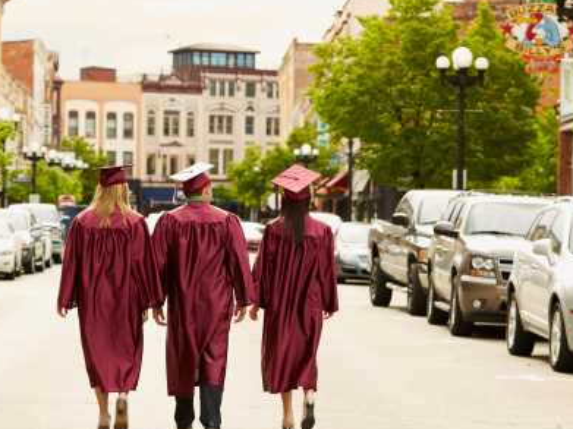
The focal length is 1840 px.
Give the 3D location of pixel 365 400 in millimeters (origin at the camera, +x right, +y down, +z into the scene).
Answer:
(654, 1541, 15246)

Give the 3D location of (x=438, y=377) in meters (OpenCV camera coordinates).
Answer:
(1.47, 1.57, 17.78)

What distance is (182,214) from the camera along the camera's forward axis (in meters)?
12.1

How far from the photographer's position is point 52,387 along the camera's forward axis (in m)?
16.1

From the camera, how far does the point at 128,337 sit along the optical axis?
1213cm

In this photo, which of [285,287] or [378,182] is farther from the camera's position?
[378,182]

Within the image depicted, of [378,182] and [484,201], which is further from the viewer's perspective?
[378,182]

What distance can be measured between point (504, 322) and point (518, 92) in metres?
36.6

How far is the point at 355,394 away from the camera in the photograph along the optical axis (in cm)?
1577

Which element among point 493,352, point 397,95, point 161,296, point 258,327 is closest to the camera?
point 161,296

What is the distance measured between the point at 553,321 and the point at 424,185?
1517 inches

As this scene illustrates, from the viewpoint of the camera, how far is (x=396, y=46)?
57100 millimetres

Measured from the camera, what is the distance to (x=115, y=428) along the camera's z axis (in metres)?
12.1

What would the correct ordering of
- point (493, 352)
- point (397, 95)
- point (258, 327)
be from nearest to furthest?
point (493, 352), point (258, 327), point (397, 95)

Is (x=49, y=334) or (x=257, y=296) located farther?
(x=49, y=334)

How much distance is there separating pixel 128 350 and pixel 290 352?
111 centimetres

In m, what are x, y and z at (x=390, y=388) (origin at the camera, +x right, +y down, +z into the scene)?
(0.93, 1.55, 16.41)

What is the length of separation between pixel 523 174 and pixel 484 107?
2089 centimetres

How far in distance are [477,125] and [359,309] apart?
28.3 metres

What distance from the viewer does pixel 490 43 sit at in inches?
2391

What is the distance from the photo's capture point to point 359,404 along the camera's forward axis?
14.9m

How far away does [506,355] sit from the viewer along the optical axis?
21262 millimetres

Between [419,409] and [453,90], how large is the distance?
140ft
